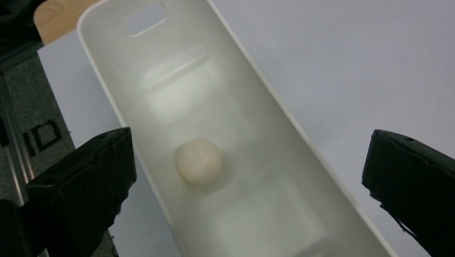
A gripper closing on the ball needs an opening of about 44 mm.
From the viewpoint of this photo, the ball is 221 mm away.
